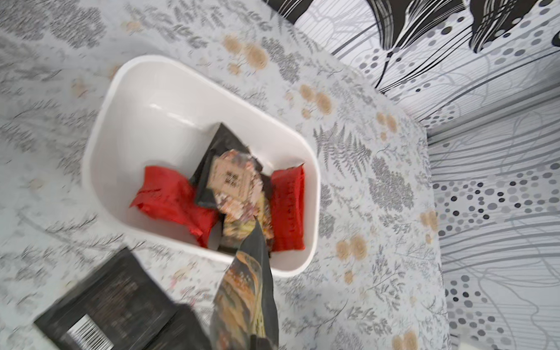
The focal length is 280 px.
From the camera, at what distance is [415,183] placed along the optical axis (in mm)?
657

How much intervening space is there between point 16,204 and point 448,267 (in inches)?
31.18

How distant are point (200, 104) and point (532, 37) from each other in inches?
23.67

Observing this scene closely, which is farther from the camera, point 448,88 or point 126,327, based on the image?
point 448,88

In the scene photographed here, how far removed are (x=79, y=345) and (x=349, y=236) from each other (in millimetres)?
382

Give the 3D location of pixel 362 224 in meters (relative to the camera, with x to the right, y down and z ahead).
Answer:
(0.137, 0.081, 0.498)

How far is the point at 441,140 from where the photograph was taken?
787 mm

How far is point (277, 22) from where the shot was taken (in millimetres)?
495

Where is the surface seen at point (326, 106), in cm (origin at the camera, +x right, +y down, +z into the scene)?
(7.8, -11.3, 52.2)

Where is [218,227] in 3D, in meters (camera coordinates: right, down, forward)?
(-0.070, 0.055, 0.304)

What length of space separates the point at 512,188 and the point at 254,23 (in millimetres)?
611

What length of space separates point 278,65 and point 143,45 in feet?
0.713

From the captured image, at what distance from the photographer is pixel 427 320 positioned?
546 mm

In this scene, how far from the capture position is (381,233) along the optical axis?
526 millimetres

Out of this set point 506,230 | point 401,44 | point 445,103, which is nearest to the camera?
point 401,44

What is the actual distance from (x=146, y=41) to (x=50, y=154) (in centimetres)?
17.0

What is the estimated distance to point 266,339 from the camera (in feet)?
0.292

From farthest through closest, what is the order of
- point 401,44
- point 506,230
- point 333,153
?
point 506,230
point 401,44
point 333,153

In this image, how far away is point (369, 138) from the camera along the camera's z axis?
587mm

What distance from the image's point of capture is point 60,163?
232 mm

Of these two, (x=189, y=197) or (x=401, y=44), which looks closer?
(x=189, y=197)

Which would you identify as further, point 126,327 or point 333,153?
point 333,153

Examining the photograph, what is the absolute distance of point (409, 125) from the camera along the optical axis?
714 mm
